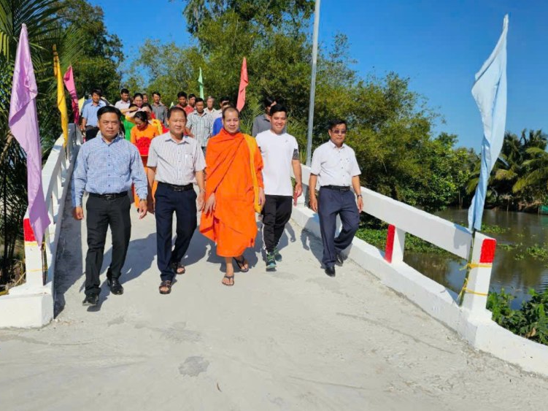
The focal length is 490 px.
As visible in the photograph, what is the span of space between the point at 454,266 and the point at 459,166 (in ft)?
23.6

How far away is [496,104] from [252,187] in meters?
2.47

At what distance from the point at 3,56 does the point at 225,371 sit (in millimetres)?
4161

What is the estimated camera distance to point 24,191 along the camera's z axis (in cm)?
600

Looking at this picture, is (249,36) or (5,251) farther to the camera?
(249,36)

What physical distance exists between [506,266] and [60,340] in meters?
24.7

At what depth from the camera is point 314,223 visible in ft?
24.2

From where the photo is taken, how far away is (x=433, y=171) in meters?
27.2

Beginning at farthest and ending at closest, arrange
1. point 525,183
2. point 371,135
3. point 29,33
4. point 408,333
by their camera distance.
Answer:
point 525,183 → point 371,135 → point 29,33 → point 408,333

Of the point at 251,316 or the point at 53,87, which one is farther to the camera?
the point at 53,87

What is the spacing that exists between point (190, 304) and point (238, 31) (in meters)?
21.9

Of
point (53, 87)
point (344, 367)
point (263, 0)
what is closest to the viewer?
point (344, 367)

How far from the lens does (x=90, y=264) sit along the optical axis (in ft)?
14.3

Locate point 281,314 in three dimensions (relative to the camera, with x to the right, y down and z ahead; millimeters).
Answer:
(67, 989, 4457)

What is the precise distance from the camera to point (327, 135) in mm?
22390

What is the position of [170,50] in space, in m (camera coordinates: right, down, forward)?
(-6.05, -9.09, 28.79)

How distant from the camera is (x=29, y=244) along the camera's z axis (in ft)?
13.4

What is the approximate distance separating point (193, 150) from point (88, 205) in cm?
115

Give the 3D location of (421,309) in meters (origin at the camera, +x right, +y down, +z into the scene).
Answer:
(1.42, 1.00, 4.69)

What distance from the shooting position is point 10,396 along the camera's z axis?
9.84 feet

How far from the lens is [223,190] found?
5020 mm

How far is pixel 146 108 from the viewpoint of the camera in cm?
953

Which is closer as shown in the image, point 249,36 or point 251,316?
point 251,316
